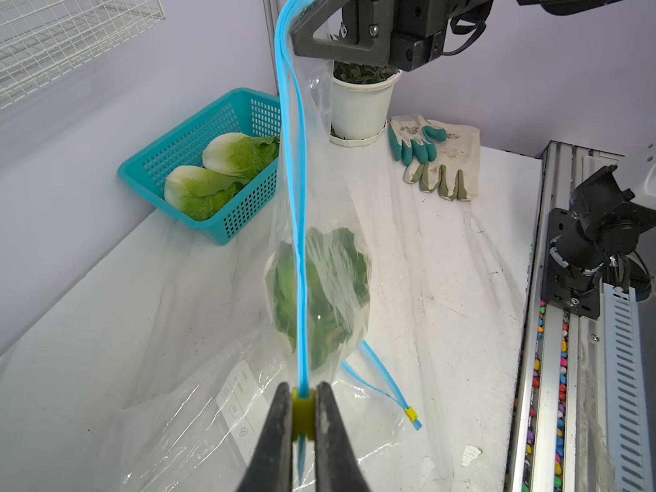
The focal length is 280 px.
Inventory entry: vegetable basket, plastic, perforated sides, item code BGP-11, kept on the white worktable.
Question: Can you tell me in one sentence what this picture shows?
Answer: A robot gripper holds the zipper of a clear plastic bag with a leafy green vegetable behind the plastic, above a white table.

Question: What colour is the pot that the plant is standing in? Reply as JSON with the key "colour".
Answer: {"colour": "white"}

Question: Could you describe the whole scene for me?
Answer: A clear plastic bag with a bright blue zipper strip hangs over a white tabletop, with dark gripper fingers reaching in from the bottom and black robotic parts at the top and right. Behind it are a basket of leafy vegetables, a potted plant and a pair of work gloves. A white wire rack is mounted on the pale wall at the upper left.

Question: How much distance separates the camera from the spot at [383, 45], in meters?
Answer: 0.224

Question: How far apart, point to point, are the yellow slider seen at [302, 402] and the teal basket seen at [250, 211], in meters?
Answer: 0.484

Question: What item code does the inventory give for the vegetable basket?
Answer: BGP-11

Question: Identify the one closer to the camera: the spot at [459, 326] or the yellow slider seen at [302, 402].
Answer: yellow slider seen at [302, 402]

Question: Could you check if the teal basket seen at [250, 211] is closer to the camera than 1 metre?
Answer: yes

